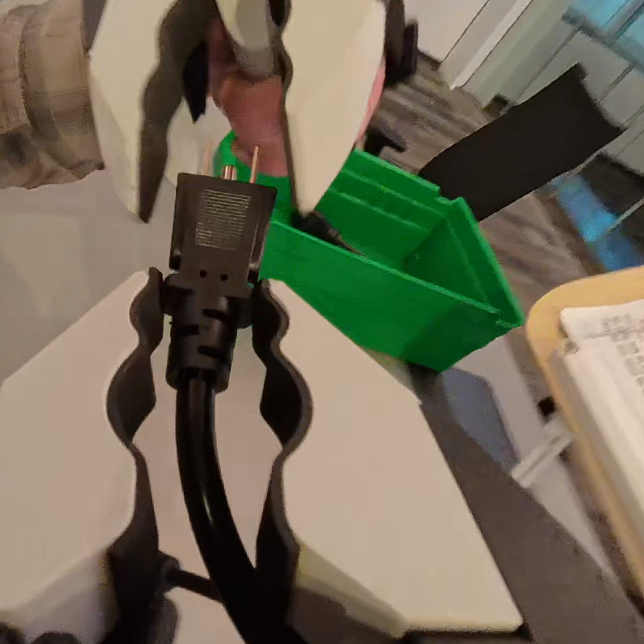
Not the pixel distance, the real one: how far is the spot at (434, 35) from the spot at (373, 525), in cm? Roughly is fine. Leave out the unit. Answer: 583
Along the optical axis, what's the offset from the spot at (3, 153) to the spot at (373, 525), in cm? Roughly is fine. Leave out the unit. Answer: -27
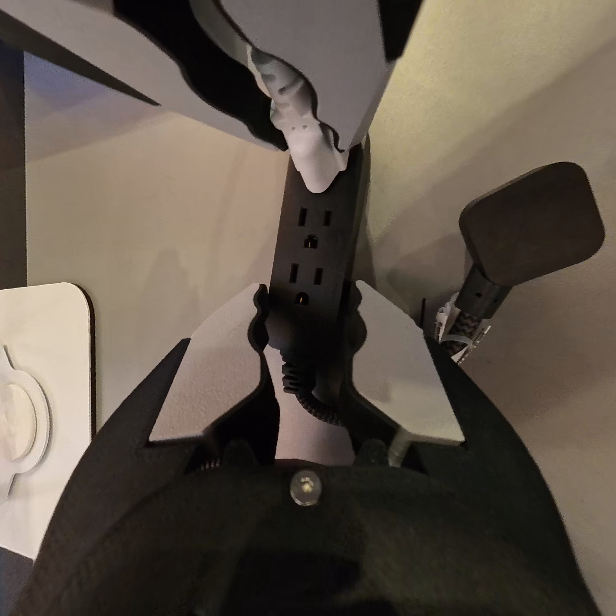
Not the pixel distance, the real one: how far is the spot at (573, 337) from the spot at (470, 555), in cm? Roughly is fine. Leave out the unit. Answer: 12
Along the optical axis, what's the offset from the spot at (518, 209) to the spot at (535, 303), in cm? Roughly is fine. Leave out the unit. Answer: 3
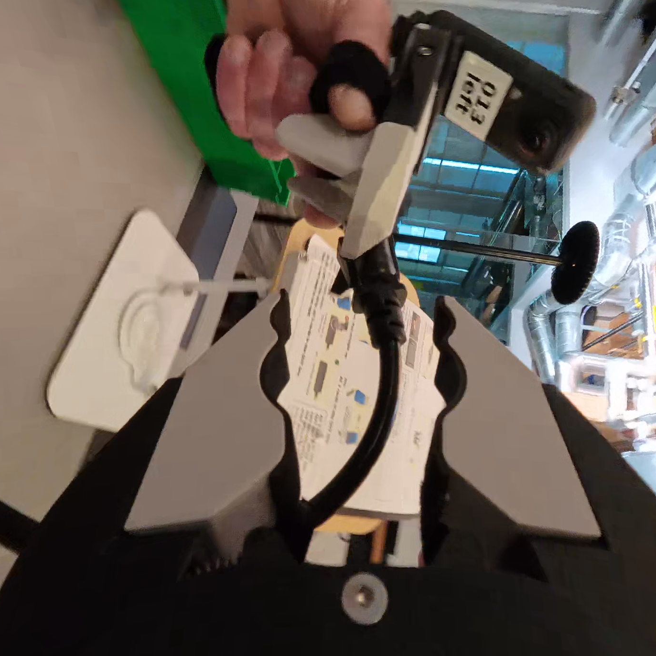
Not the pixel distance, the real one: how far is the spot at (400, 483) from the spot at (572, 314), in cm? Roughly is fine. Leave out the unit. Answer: 367
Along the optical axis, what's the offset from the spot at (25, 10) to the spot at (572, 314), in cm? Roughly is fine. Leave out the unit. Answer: 312
